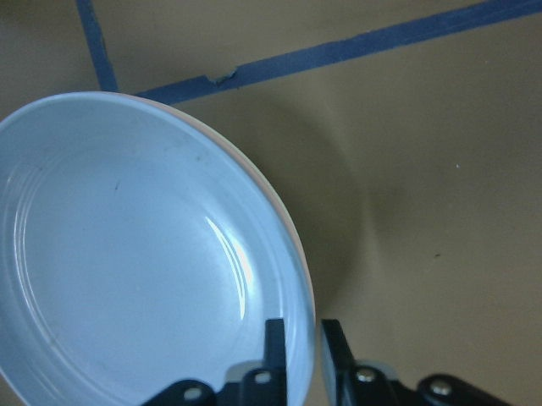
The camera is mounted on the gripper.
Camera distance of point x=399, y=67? 18.2cm.
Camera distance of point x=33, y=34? 20.7cm.
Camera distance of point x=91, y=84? 20.9cm.
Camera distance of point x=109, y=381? 22.2cm.
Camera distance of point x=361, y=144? 19.2cm.
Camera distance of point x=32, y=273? 21.6cm.
